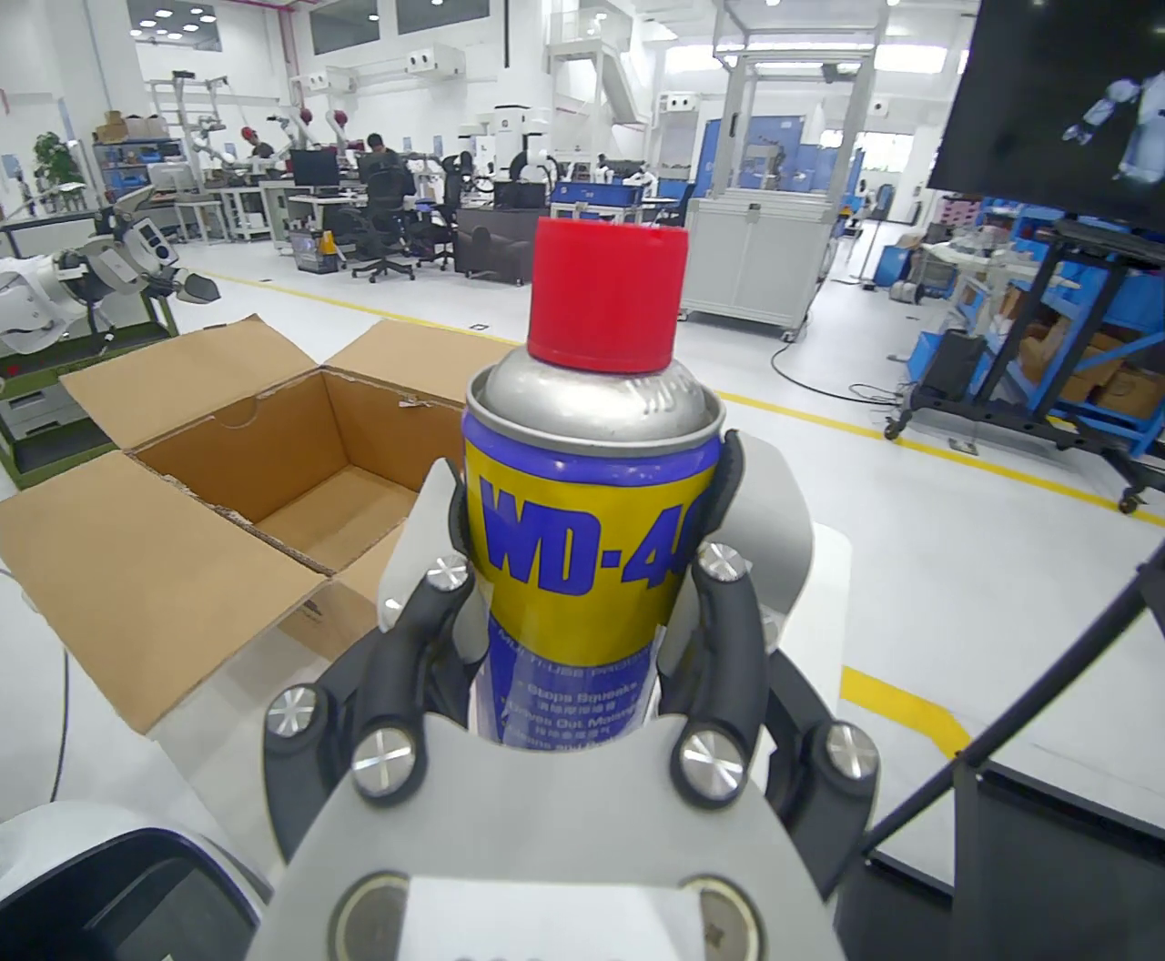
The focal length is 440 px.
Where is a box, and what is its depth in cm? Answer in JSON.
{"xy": [260, 481], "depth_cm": 52.1}
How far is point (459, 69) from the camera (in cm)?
535.7
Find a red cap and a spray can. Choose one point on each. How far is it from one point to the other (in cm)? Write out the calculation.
Red cap: pixel (604, 301), depth ≈ 8.1 cm
Spray can: pixel (592, 439), depth ≈ 8.3 cm
Gap across the image ≈ 2.6 cm
Depth gap = 8.3 - 8.1 = 0.2 cm
Straight-line distance = √(gap across the image² + depth gap²) = √(2.6² + 0.2²) = 2.6 cm
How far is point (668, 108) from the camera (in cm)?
502.1
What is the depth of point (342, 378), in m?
0.540
